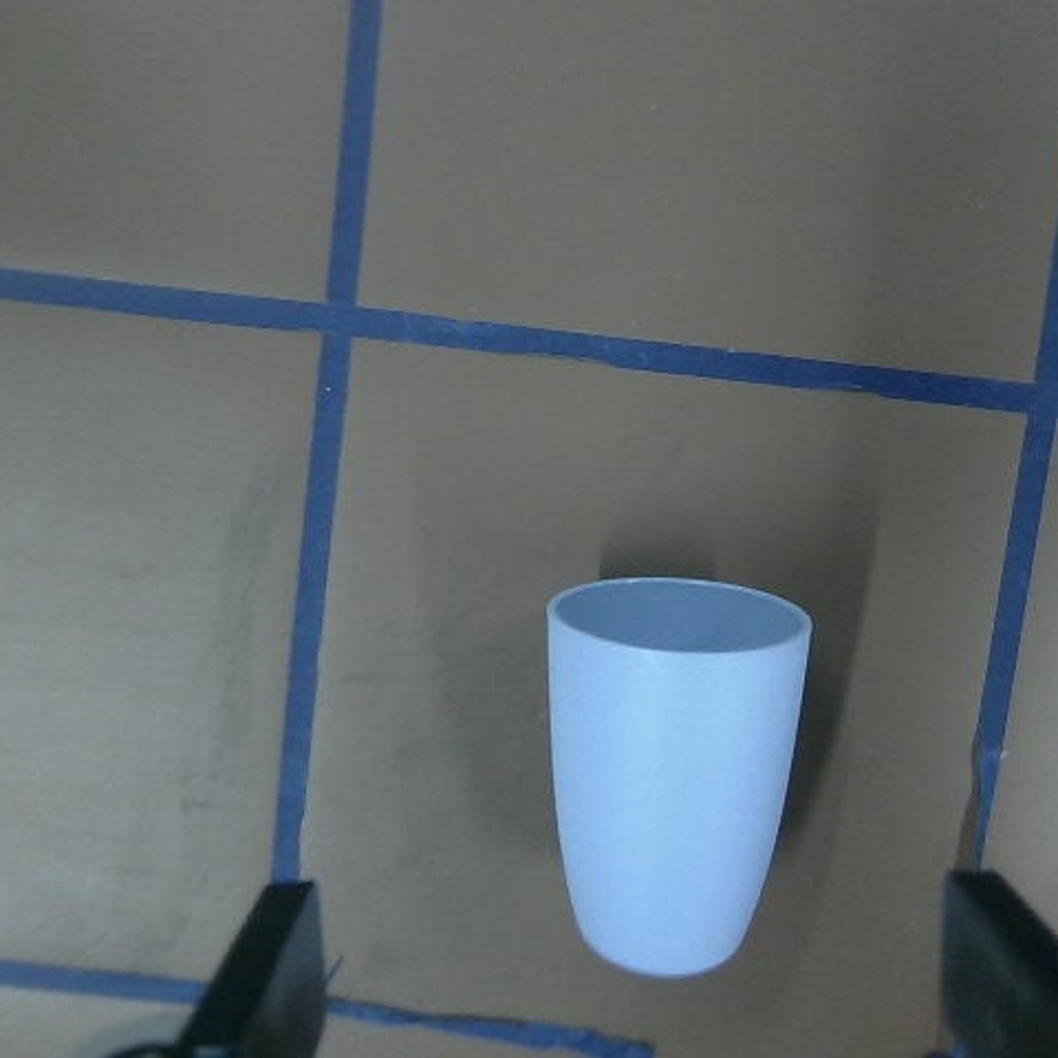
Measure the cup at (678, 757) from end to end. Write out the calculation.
Actual size: about 12.2 cm
Edge pixels: (678, 578), (678, 975)
Size in pixels = 975 - 578 = 397 px
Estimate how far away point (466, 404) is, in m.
0.338
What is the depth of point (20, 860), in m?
0.354
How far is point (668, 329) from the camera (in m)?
0.336
